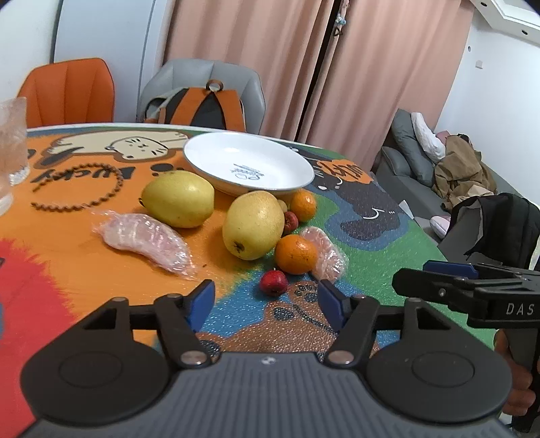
Before I pick it up, is the small red fruit at pixel (272, 283) wider than 6 cm? Write 1 for yes and 0 for no. -> 0
narrower than 3.1 cm, the large yellow fruit at pixel (253, 222)? Write 1 for yes and 0 for no. -> 0
Tell me the distance between the backpack at pixel (205, 107) and the white plate at pixel (239, 163). -> The distance from the backpack at pixel (205, 107) to the white plate at pixel (239, 163) is 47.1 cm.
When you look at this photo, can you tell me which of the two, the backpack or the white plate, is positioned farther away from the camera that took it? -> As for the backpack and the white plate, the farther away is the backpack.
Quick one: depth of the small red fruit at pixel (272, 283)? -> Looking through the camera, the small red fruit at pixel (272, 283) is about 21.6 cm away.
